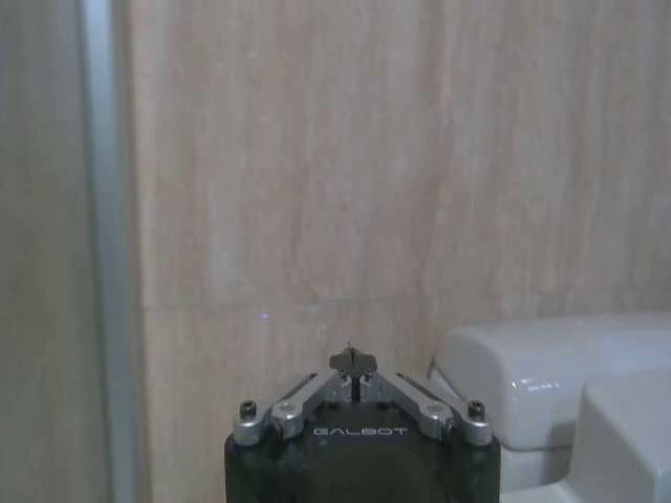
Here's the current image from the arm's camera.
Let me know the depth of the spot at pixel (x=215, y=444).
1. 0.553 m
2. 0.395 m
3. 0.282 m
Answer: 2
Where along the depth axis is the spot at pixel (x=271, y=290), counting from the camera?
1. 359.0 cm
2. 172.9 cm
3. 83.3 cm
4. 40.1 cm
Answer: 4
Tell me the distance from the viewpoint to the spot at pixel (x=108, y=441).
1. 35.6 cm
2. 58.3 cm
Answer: 1
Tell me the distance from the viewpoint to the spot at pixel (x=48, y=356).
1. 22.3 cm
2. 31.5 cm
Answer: 2
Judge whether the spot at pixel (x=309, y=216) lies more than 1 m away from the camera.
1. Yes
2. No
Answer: 2
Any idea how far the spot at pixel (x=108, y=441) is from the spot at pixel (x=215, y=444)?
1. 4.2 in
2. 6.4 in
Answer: 1
